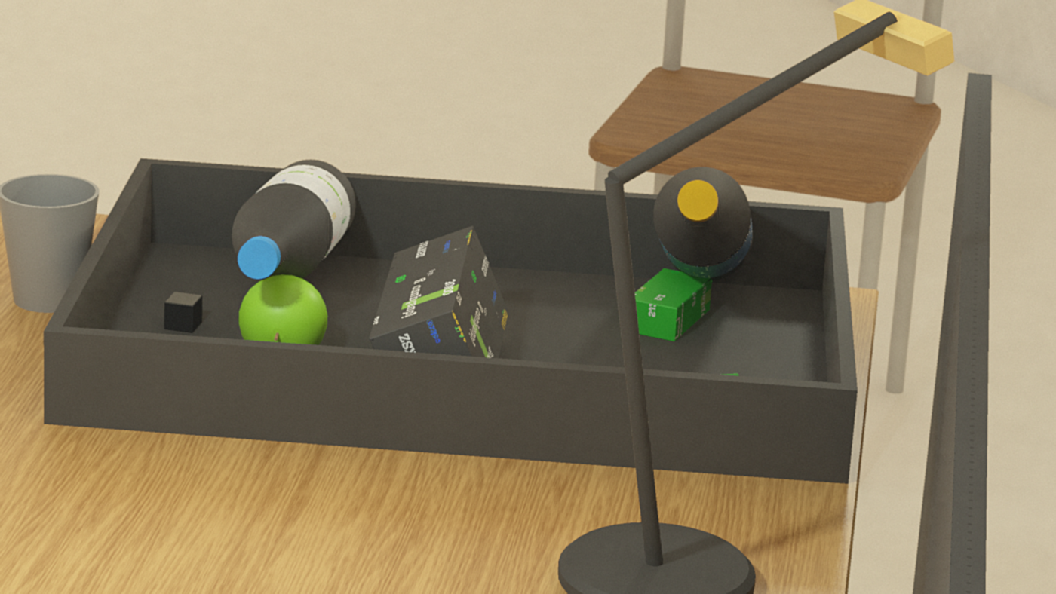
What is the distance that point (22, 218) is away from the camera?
2.55 meters

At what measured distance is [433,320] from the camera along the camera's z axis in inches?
93.10

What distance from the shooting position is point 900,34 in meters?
2.12

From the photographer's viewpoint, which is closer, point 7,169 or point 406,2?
point 7,169

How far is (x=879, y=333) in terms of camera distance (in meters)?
5.04

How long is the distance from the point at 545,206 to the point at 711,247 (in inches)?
10.37

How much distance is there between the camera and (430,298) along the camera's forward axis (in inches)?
94.75

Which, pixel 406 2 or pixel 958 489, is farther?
pixel 406 2

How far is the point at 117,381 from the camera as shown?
2.36 metres

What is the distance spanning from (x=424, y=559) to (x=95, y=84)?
3939 mm

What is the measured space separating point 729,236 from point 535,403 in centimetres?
23.6

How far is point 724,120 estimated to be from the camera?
6.783ft

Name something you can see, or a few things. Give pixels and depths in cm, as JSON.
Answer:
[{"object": "bottle", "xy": [704, 222], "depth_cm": 241.3}, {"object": "cup", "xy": [46, 235], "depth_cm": 254.9}]

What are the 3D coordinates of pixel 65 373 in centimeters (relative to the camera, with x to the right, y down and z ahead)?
(-34.3, 5.7, 236.1)

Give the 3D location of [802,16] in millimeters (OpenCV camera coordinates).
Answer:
(576, -589, 6695)

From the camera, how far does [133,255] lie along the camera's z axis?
2654mm

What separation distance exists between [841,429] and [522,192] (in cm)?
47.0
